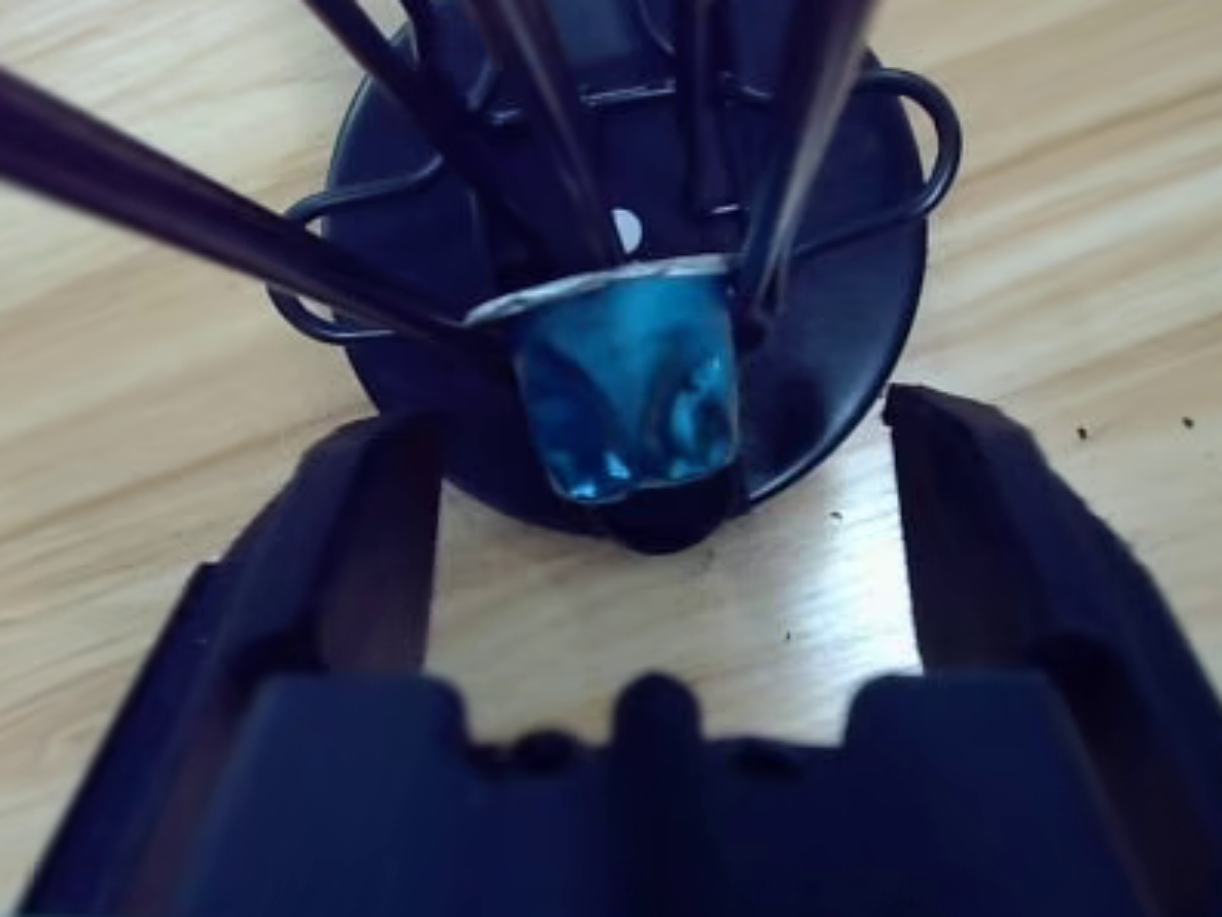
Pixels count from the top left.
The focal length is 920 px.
need width of the shiny teal foil capsule at (621, 353)
In centimetres, please. Digits only. 3.0
Depth reading at the shiny teal foil capsule at (621, 353), in centimetres? Digits only. 12.6
